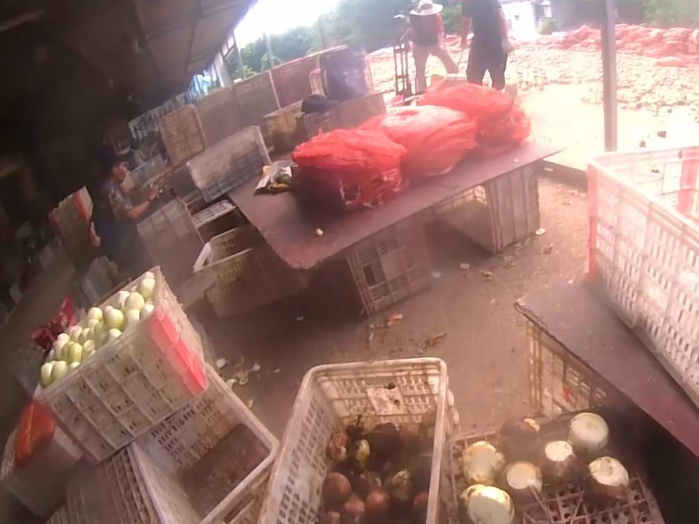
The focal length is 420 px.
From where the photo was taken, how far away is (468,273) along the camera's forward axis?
125.1cm

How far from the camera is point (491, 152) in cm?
124.8

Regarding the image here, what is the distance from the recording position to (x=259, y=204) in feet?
5.338

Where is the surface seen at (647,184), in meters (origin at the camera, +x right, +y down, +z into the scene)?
(0.509, -0.163, 0.596)

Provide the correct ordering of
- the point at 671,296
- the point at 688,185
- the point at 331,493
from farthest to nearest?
the point at 331,493 → the point at 688,185 → the point at 671,296

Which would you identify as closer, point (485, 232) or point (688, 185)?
point (688, 185)

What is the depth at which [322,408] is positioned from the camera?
88.7 cm

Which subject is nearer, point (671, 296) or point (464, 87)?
point (671, 296)

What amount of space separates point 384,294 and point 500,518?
848mm

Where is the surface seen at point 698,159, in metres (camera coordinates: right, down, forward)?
(0.609, -0.228, 0.552)

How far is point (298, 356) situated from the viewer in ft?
4.309

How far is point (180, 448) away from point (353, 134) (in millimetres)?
1132

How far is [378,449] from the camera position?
0.832 m

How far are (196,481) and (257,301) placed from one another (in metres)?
0.677

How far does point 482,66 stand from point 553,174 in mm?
1033

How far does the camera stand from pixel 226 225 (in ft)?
6.368

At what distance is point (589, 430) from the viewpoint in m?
0.490

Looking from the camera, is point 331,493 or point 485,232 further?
point 485,232

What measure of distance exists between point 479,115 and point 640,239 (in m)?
0.881

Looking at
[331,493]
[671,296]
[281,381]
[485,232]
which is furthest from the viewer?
[485,232]

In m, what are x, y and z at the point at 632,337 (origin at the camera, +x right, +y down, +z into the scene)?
(0.449, 0.112, 0.549)

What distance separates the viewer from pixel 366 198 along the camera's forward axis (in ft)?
4.036

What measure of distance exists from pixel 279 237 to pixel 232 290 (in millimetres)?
399
